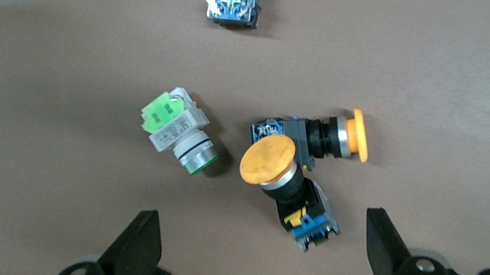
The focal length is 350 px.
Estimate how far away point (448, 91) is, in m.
0.263
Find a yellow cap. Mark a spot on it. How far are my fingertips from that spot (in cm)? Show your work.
Where the fingertips would meet: pixel (263, 216), depth ~ 16.4 cm
Yellow cap: pixel (268, 159), depth ~ 21.4 cm
Ahead = object depth - fingertip depth = 21.4 - 16.4 = 5.0 cm
Right of the fingertips ~ -0.1 cm
Down from the fingertips ~ -1.7 cm
Total distance = sqrt(ahead**2 + right**2 + down**2) = sqrt(5.0**2 + (-0.1)**2 + (-1.7)**2) = 5.3 cm
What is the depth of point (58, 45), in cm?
30.2
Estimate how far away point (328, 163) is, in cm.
27.1
